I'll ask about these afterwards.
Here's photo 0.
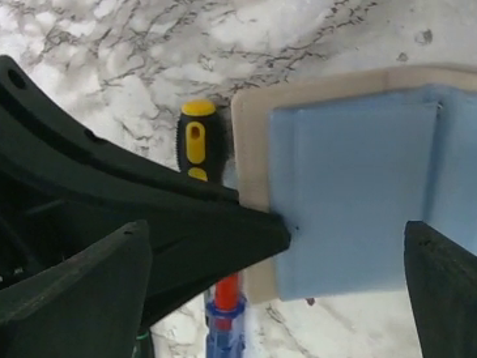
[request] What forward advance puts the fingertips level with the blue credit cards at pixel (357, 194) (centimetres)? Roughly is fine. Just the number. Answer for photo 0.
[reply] 4
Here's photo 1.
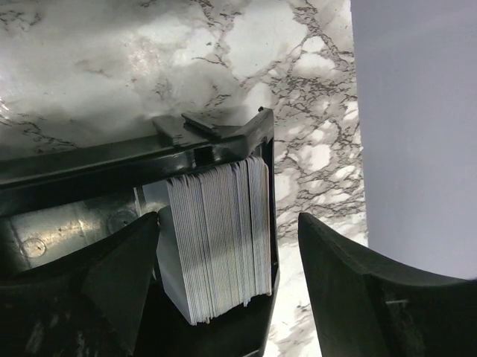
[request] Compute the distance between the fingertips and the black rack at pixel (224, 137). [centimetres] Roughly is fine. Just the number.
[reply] 5
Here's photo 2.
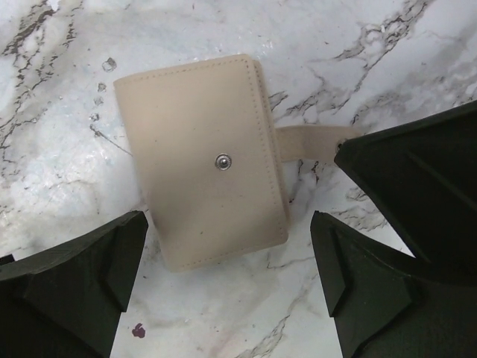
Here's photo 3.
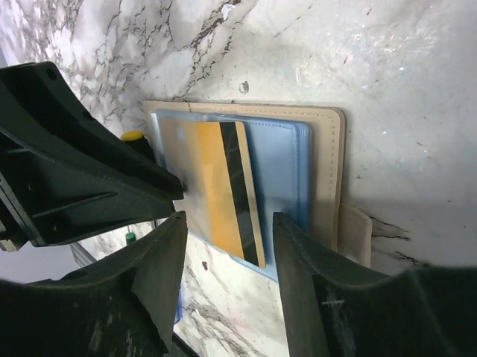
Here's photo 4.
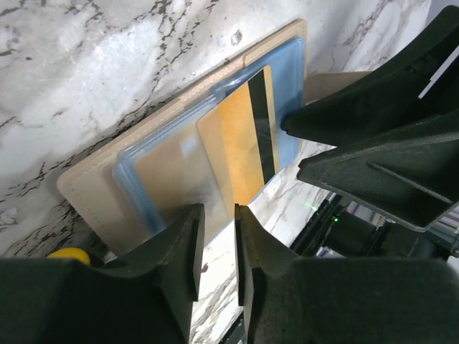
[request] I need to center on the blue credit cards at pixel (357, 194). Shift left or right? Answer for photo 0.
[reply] right
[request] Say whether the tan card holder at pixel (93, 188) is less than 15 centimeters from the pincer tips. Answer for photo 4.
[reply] Yep
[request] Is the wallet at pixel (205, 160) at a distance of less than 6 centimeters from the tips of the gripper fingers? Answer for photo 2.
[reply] Yep
